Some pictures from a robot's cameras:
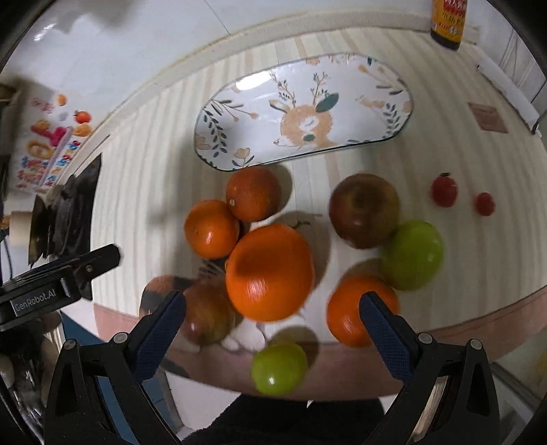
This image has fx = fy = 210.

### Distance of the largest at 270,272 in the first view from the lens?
15.2 cm

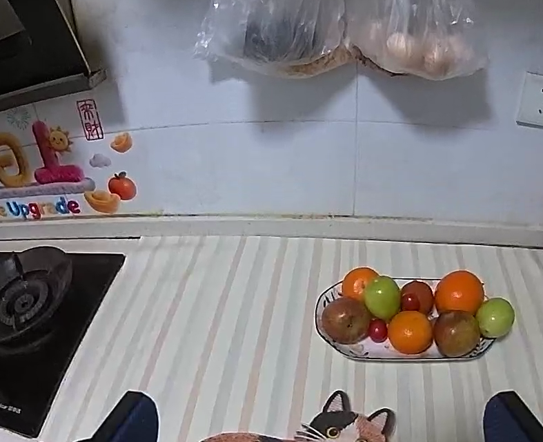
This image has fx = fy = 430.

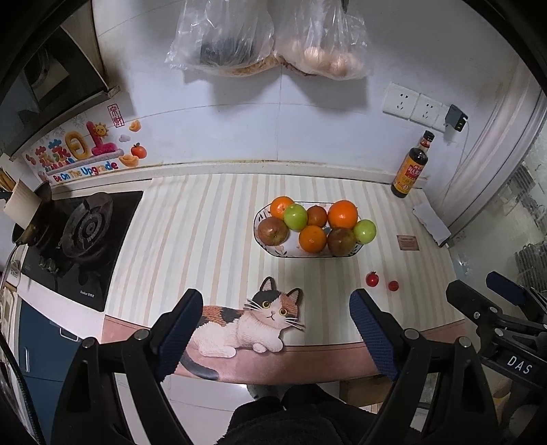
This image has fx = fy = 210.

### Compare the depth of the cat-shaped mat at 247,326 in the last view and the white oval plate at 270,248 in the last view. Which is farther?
The white oval plate

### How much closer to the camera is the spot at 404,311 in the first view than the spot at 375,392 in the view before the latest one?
34.2 cm

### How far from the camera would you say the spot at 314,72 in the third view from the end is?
21.9 cm

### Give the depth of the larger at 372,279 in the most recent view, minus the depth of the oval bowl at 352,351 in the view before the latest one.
-12.5 cm

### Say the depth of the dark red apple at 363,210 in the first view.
14.4 cm

